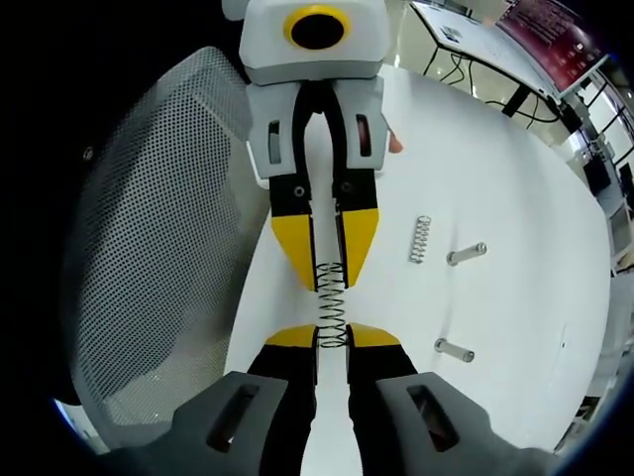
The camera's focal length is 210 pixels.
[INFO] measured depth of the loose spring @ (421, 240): 215 millimeters.
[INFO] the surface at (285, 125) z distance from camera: 104 millimeters.
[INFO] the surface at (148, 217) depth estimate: 130 millimeters.
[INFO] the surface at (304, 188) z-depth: 111 millimeters.
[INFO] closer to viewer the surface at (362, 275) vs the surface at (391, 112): The surface at (362, 275).
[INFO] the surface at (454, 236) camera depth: 217 millimeters.
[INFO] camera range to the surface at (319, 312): 199 millimeters.
